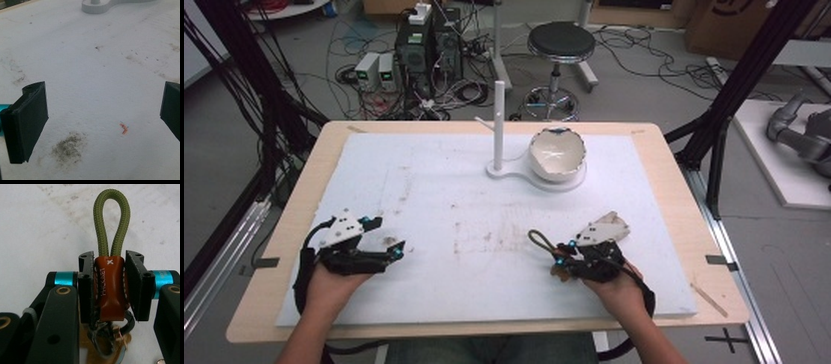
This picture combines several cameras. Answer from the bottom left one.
| estimated depth of the spot at pixel (165, 279) (millimeters) | 86 |
| straight-line distance the spot at pixel (165, 279) to the spot at pixel (70, 288) (millimeters) | 51 |
| the spot at pixel (29, 287) observed depth (millimeters) | 134 |
| camera depth of the keychain at (109, 291) (millimeters) | 96 |
| direct distance the spot at pixel (142, 245)–the keychain at (109, 291) (millimeters) | 79 |
| the spot at pixel (58, 218) / the spot at pixel (104, 242) distance (millimeters) | 84 |
| d_depth(the spot at pixel (58, 218), the spot at pixel (104, 242)) (millimeters) | 62 |
